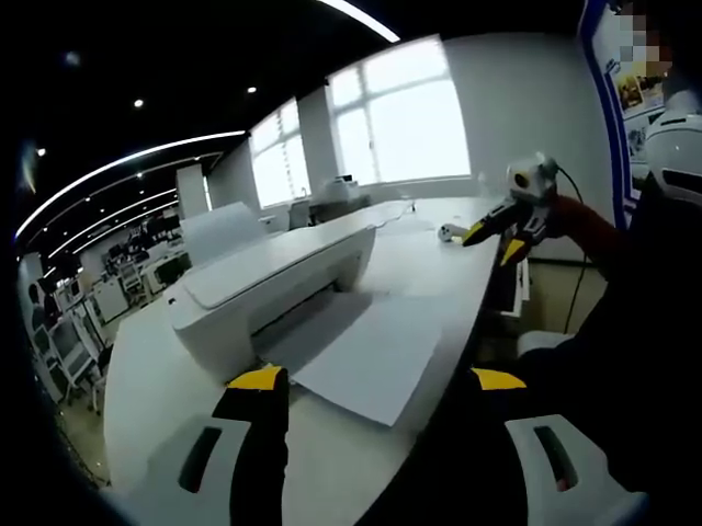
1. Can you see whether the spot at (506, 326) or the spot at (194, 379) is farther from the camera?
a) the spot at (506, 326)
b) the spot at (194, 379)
a
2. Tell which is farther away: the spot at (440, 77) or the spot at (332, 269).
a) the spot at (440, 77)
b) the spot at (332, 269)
a
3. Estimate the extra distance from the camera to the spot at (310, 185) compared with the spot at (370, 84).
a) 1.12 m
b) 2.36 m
a
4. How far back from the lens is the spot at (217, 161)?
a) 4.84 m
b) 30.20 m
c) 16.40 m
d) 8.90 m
a
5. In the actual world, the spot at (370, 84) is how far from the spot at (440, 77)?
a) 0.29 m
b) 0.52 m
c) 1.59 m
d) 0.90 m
d
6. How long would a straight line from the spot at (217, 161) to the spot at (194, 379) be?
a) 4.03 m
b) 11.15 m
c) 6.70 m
c
